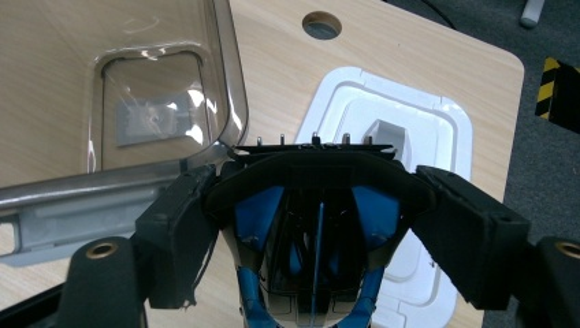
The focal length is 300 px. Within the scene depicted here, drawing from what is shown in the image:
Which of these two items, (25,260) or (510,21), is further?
(510,21)

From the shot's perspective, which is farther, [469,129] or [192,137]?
[469,129]

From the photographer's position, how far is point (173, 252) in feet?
0.216

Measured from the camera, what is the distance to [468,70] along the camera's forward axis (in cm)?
35.6

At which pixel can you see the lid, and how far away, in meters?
(412, 137), 0.309 meters

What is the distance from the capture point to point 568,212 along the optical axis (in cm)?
96.0

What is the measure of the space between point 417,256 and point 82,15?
38.6 centimetres

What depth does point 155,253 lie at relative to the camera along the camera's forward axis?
0.215 feet

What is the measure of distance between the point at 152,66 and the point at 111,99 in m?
0.055

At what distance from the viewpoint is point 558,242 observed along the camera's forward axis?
0.061 metres

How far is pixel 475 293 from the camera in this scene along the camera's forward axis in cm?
6.9

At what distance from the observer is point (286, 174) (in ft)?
0.258

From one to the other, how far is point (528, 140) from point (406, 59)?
3.302ft

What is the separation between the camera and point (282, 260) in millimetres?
91

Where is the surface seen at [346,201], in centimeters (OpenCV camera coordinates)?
(1.7, 1.1, 8.6)

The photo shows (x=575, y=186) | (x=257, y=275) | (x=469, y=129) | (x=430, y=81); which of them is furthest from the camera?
(x=575, y=186)

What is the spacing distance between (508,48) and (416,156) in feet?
4.270

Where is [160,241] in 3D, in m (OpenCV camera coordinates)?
(-0.028, 0.017, 0.065)
